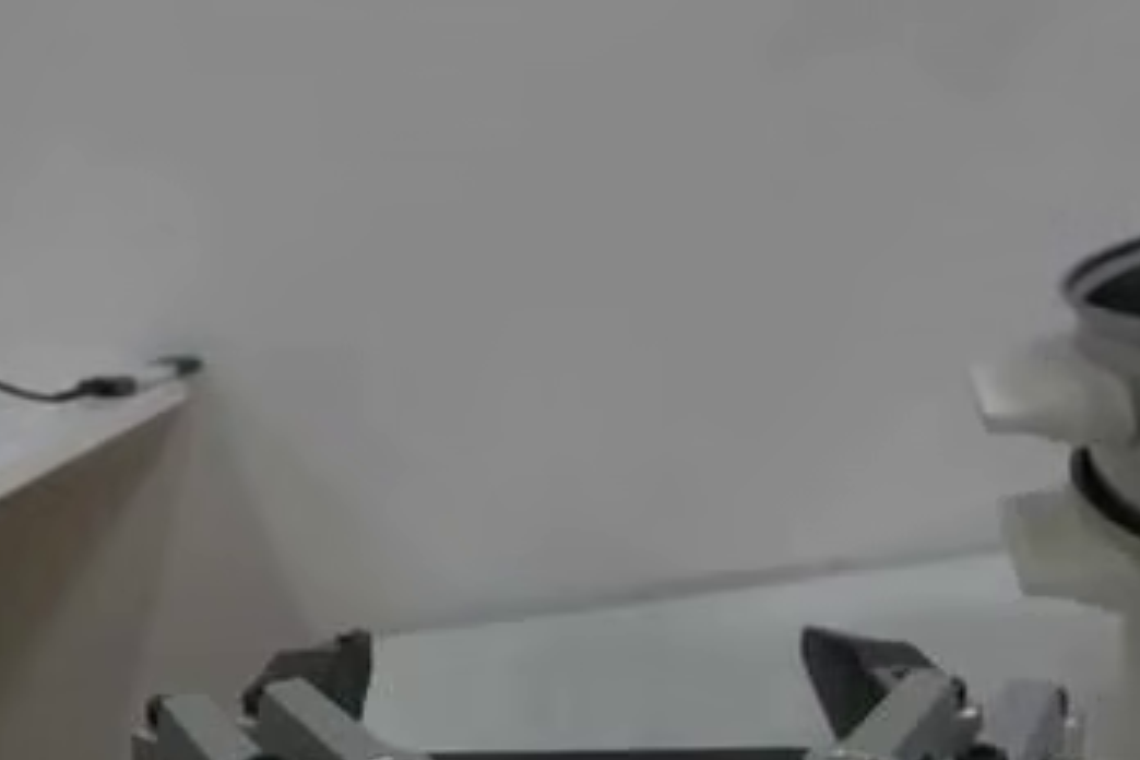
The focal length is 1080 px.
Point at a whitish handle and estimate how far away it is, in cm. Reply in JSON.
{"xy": [1053, 398], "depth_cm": 36.0}
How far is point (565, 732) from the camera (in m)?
0.606
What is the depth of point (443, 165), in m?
0.722
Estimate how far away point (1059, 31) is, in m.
0.646
